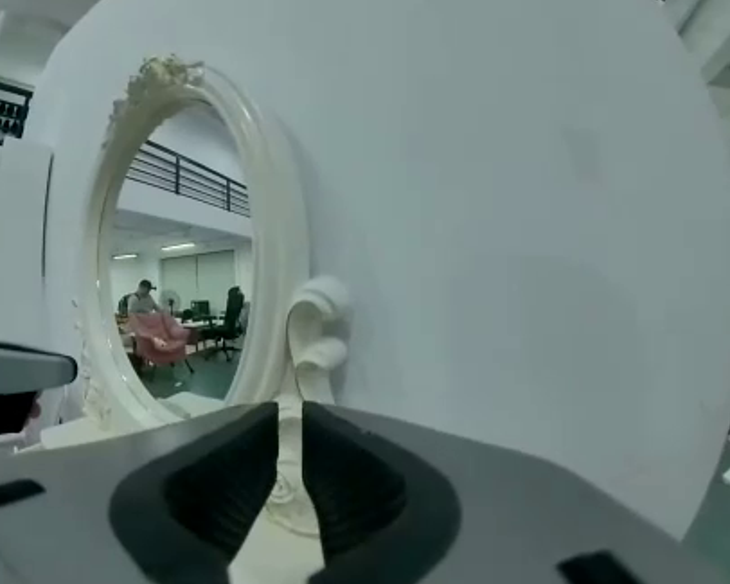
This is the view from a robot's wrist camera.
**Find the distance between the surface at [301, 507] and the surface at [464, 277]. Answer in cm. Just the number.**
32.6

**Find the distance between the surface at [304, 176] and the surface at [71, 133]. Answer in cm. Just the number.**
117.1

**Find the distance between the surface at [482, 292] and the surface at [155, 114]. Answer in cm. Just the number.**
58.5

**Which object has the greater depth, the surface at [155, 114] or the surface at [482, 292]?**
surface at [155, 114]

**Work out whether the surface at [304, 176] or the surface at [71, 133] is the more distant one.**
surface at [71, 133]

